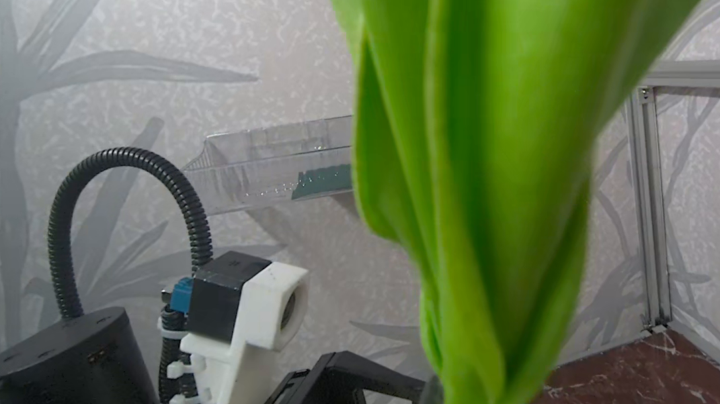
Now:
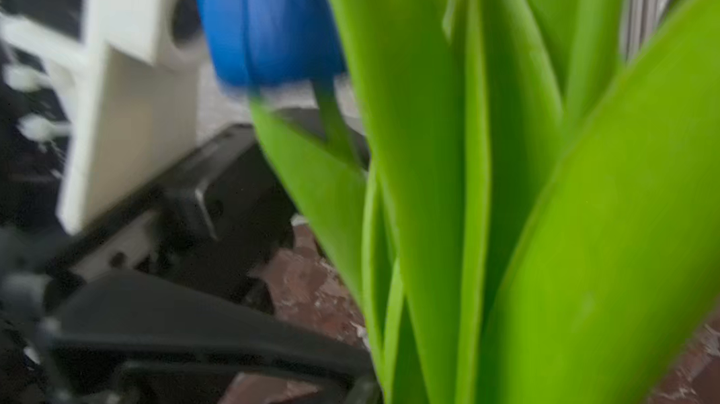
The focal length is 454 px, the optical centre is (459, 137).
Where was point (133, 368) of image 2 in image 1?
out of view
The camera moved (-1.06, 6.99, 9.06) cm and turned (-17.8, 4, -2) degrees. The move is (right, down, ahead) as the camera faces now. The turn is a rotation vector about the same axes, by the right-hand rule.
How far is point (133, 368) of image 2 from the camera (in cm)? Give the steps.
Same point in image 1: out of view, so can't triangulate
Depth ≈ 10.7 cm
